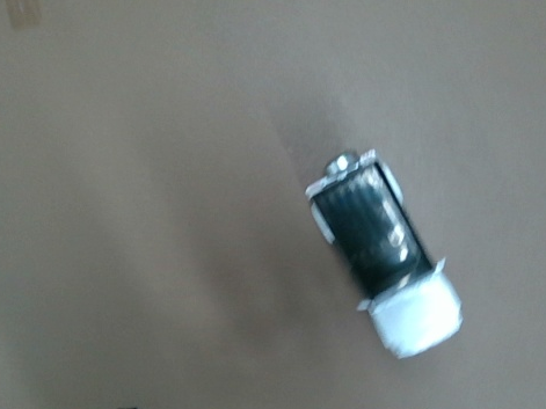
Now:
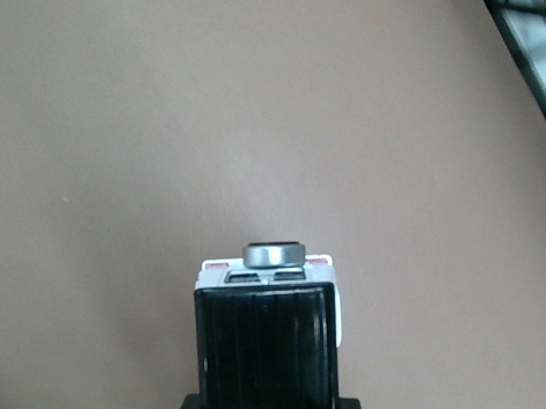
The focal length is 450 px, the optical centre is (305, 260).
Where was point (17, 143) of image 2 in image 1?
[251, 89]
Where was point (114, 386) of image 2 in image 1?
[309, 338]
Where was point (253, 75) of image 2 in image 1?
[502, 32]
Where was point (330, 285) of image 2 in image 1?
moved
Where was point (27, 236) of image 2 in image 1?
[248, 184]
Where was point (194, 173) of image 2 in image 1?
[420, 136]
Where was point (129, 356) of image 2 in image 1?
[327, 313]
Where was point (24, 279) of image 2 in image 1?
[241, 225]
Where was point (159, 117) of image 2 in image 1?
[393, 73]
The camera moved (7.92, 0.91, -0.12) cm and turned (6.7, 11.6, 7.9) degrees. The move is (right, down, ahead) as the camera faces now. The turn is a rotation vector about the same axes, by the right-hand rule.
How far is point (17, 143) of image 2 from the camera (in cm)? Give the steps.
Match in image 1: (251, 89)
Lens distortion: small
Without the rotation = (251, 89) rotated by (-6.7, -11.6, -7.9) degrees = (139, 155)
Shift in x = 139 − 17 = 122 px
Pixels from centre = 139 − 305 = -166 px
Depth = (focal length × move right − pixels from centre × move ahead) / shift = (450 × 7.92 − (-166) × (-0.12)) / 122 = (3564 − 19.92) / 122 = 3544.08 / 122 = 29.0 cm
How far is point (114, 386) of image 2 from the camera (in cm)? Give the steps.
Match in image 1: (309, 338)
Lens distortion: small
Without the rotation = (309, 338) rotated by (-6.7, -11.6, -7.9) degrees = (231, 400)
Shift in x = 231 − 114 = 117 px
Pixels from centre = 231 − 305 = -74 px
Depth = (focal length × move right − pixels from centre × move ahead) / shift = (450 × 7.92 − (-74) × (-0.12)) / 117 = (3564 − 8.88) / 117 = 3555.12 / 117 = 30.4 cm
